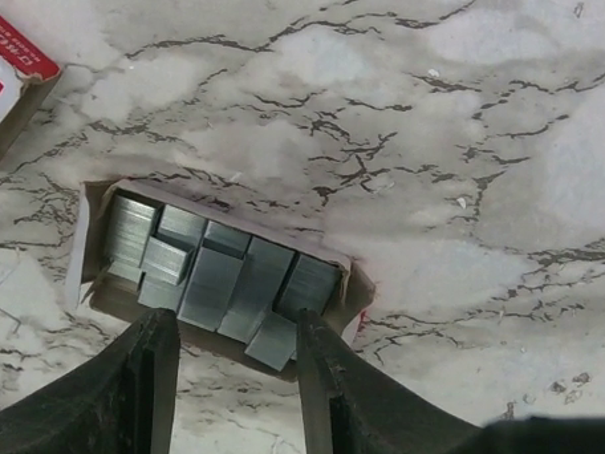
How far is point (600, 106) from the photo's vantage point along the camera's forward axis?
147 millimetres

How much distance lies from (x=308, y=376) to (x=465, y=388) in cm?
7.5

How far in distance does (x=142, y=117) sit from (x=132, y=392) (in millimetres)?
82

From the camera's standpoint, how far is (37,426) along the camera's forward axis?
70 mm

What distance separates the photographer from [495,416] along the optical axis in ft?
0.609

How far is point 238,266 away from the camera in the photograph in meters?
0.160

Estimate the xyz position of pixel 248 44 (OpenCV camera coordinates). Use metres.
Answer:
(-0.014, -0.045, 0.144)

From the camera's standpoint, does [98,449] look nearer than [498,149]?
Yes

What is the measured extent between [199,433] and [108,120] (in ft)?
0.365

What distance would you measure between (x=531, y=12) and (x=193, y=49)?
81mm

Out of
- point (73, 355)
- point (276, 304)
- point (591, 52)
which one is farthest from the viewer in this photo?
point (73, 355)

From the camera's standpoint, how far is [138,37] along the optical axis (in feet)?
0.475

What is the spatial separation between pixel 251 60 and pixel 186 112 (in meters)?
0.022

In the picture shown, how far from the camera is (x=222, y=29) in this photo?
143mm

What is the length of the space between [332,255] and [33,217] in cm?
8.9

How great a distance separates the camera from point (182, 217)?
0.513ft

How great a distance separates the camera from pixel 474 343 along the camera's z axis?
17.5cm

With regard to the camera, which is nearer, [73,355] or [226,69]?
[226,69]

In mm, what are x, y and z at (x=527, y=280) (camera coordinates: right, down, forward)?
(63, 15, 166)

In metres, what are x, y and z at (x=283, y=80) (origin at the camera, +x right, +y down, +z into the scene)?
(-0.005, -0.037, 0.148)

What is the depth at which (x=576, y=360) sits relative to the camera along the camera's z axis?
17.6 cm

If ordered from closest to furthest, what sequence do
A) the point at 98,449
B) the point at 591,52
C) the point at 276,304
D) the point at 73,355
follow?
the point at 98,449
the point at 591,52
the point at 276,304
the point at 73,355

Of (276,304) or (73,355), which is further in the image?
(73,355)
